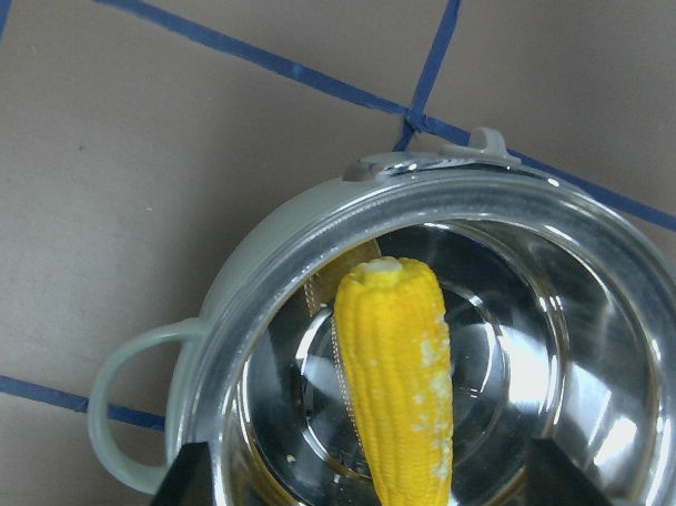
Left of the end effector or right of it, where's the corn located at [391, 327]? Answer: right
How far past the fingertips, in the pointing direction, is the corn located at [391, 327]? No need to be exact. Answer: 3 inches
